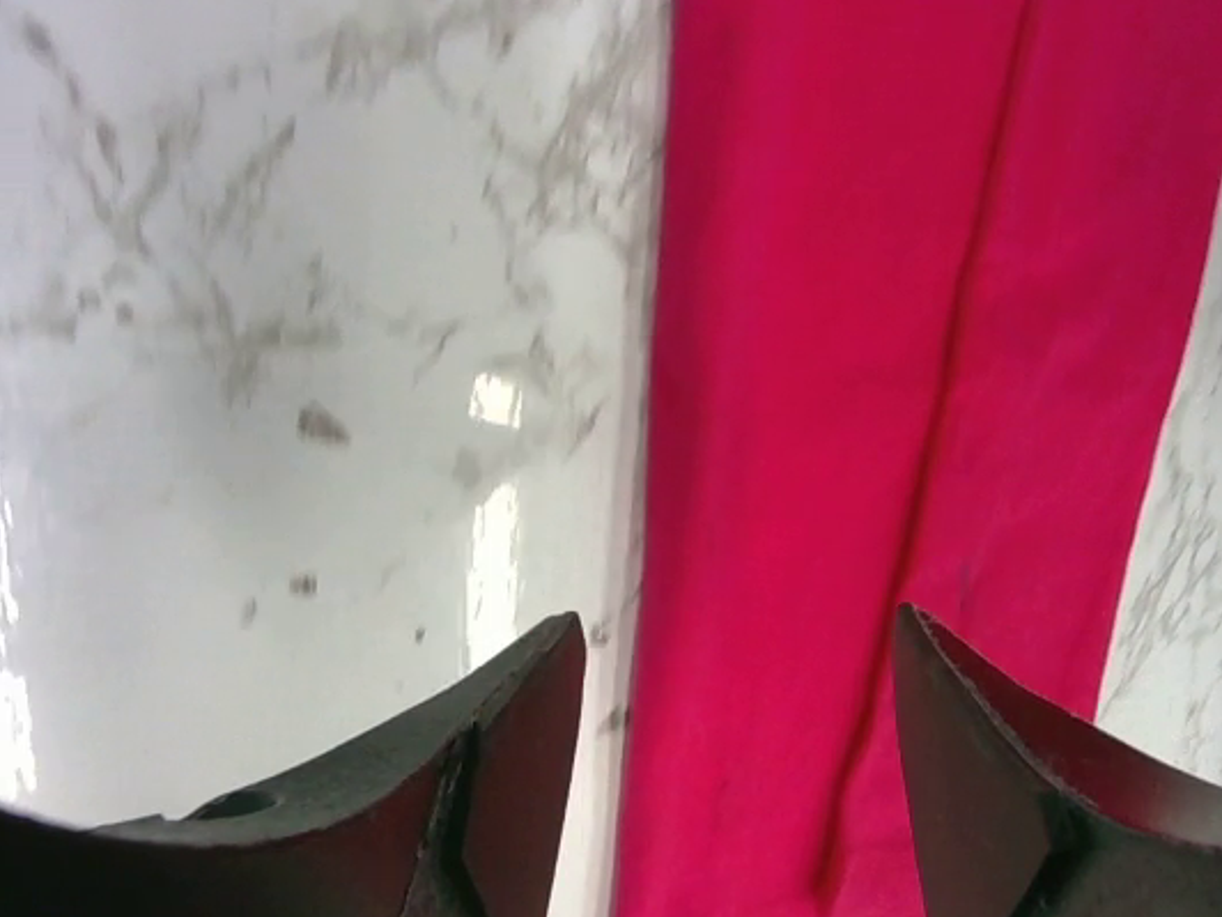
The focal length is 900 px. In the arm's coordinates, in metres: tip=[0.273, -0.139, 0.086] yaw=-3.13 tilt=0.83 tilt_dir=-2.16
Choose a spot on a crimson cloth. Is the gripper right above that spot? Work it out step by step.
Crimson cloth: at (942, 175)
Going straight down, the gripper lands at: (559, 537)
Gap right in the image: about 0.112 m
Gap up in the image: about 0.089 m
Image right, in the arm's axes = (cos(yaw), sin(yaw)) = (cos(-3.13), sin(-3.13)) = (-1.000, -0.012)
Image up, in the arm's axes = (-sin(yaw), cos(yaw)) = (0.012, -1.000)
Move = gap right * image right + gap up * image up = 0.112 * (-1.000, -0.012) + 0.089 * (0.012, -1.000) = (-0.111, -0.090) m
Target = tip + move = (0.273, -0.139) + (-0.111, -0.090) = (0.162, -0.229) m
Distance to move = sqrt((-0.111)^2 + (-0.090)^2) = 0.143 m
Lined up (within 0.02 m)? 0.143 >= 0.02, so no
